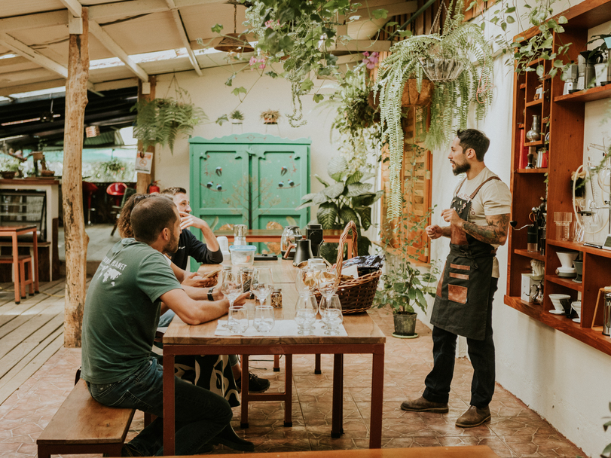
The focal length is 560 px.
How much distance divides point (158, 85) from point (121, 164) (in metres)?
2.58

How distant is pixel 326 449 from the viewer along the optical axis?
2.99m

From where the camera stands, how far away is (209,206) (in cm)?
781

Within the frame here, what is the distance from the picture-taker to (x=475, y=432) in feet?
10.4

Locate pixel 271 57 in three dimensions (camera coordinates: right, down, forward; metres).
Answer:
(-0.18, -0.90, 2.94)

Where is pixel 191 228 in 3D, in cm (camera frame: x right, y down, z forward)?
(-165, -1, 811)

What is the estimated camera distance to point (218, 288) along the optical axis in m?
2.39

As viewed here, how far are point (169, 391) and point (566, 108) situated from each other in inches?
100

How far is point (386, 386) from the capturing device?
13.0 ft

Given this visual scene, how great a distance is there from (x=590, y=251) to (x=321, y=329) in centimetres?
154

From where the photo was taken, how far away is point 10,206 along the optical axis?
7.84 metres

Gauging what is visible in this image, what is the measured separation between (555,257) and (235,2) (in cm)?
249

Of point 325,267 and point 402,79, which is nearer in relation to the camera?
point 325,267

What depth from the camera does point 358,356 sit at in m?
4.66

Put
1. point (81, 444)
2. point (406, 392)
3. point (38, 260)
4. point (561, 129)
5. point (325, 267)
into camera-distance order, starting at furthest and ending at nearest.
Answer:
1. point (38, 260)
2. point (406, 392)
3. point (561, 129)
4. point (325, 267)
5. point (81, 444)

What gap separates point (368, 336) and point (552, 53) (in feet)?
6.46

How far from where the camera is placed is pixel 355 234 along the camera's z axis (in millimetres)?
2833

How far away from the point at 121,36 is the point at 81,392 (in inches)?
185

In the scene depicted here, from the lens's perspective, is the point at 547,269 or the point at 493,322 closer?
the point at 547,269

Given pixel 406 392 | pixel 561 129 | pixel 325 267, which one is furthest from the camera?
pixel 406 392

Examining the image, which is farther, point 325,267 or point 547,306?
point 547,306

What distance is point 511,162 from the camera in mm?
3641

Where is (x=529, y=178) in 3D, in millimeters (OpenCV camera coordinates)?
(1407, -315, 3488)
